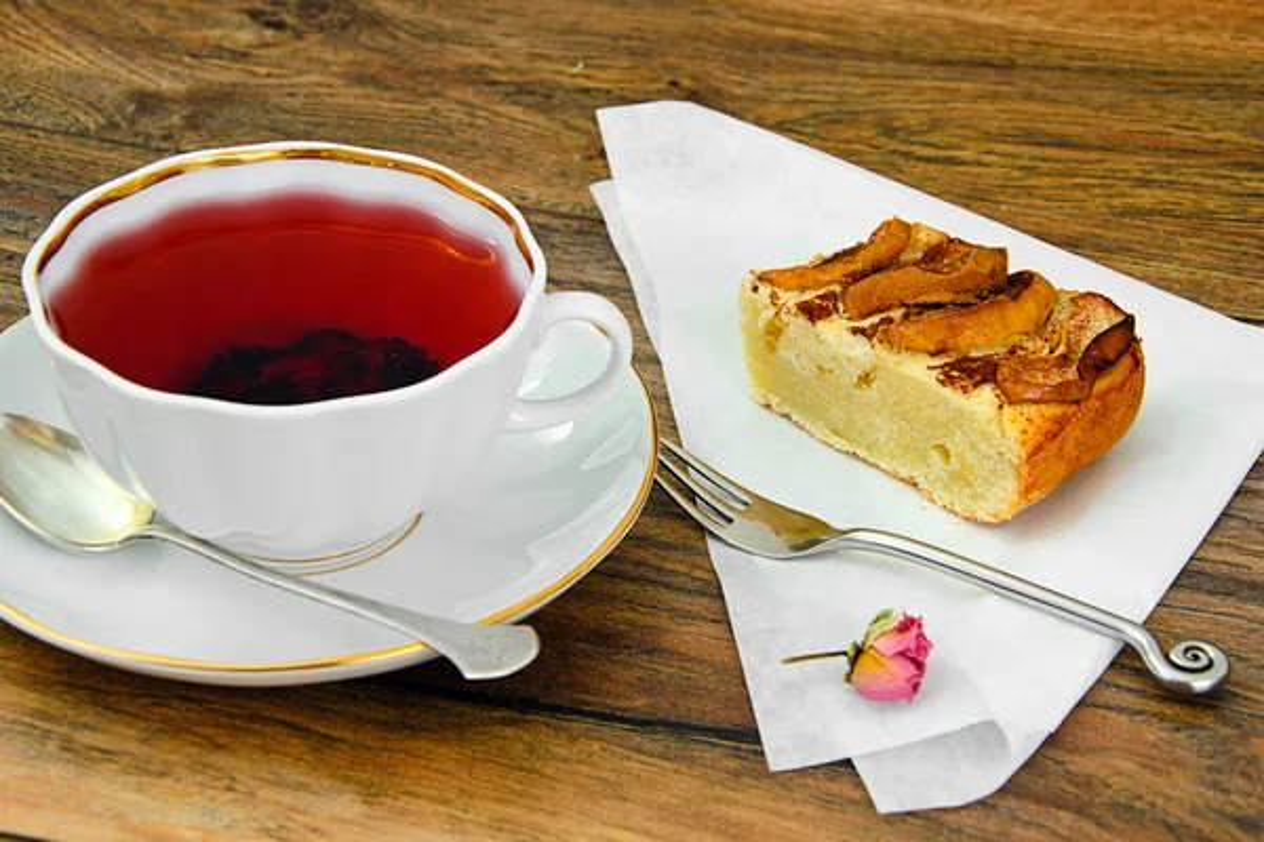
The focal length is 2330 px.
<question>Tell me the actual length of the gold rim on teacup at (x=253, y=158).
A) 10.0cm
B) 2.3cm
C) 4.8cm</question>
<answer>A</answer>
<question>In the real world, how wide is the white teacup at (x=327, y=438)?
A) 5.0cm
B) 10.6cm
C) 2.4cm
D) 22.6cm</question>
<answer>B</answer>
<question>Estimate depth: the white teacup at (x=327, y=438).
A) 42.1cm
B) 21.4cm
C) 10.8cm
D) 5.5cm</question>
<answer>A</answer>
